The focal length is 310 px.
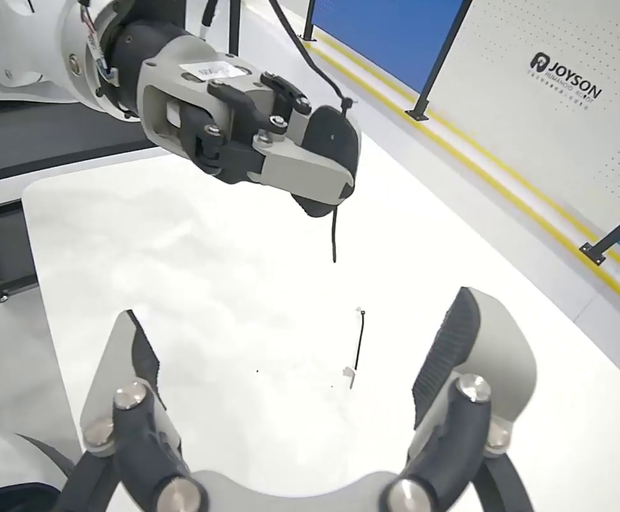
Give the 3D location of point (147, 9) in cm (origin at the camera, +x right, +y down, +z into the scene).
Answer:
(-9.2, -13.9, 17.3)

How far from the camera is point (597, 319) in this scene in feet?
4.077

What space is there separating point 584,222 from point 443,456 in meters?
1.822

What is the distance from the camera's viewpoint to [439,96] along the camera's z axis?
1681mm

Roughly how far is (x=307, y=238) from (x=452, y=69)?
1.649 meters

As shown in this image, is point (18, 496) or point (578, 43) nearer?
point (18, 496)

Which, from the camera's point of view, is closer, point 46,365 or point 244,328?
point 244,328

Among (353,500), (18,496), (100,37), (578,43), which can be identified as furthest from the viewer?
(578,43)

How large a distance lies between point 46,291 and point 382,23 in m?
2.071

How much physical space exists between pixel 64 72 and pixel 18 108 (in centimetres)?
89.8

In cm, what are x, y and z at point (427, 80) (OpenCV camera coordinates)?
(62.5, -93.8, 168.4)

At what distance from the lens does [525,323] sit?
0.409 m

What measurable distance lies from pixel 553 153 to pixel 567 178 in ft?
0.433

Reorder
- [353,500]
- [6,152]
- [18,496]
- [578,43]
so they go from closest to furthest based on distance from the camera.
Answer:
[353,500] < [18,496] < [6,152] < [578,43]

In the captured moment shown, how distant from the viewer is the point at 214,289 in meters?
0.342

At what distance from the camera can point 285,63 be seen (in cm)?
191.9

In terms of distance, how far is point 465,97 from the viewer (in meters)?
1.589

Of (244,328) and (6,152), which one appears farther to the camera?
(6,152)

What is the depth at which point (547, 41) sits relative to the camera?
1.259 m

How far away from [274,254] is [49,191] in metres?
0.289

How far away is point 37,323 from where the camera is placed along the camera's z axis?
754mm

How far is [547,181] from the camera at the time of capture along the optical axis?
1.455 metres

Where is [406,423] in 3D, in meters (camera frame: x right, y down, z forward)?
(0.093, 0.164, 0.296)
